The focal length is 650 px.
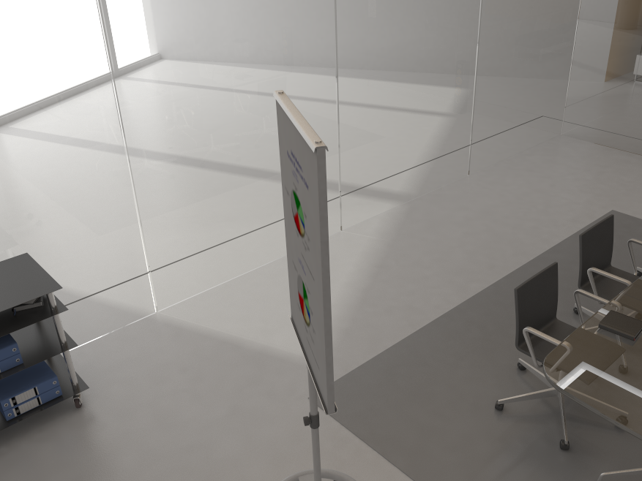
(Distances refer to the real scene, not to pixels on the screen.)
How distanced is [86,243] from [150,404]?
1163 mm

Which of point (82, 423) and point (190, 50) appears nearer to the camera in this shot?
point (82, 423)

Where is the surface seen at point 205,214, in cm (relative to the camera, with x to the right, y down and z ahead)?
(-87, -20, 491)

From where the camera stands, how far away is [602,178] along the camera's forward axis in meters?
6.82

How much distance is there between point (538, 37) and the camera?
702 centimetres

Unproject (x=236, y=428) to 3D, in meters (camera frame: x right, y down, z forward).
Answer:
(-0.50, 1.10, 3.82)

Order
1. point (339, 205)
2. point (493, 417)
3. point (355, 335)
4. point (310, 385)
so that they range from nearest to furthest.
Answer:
point (310, 385) < point (493, 417) < point (355, 335) < point (339, 205)

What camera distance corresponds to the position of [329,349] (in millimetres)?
2301

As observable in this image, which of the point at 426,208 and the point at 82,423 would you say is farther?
the point at 426,208

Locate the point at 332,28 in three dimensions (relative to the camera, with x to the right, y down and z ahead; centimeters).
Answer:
(9, -167, 510)

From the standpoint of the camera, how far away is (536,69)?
284 inches

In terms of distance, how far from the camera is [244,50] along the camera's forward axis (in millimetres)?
4642

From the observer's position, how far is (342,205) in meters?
5.87

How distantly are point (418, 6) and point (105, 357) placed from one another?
3.85 metres

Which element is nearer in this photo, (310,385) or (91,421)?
(310,385)

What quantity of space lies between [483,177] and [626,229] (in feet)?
5.37

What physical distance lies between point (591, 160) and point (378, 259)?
131 inches

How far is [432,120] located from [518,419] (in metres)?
3.36

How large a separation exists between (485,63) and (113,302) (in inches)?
170

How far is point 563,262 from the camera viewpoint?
533cm

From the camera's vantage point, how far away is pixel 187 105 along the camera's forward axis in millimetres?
4497

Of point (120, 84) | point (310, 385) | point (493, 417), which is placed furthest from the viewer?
point (120, 84)

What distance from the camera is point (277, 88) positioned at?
4949mm
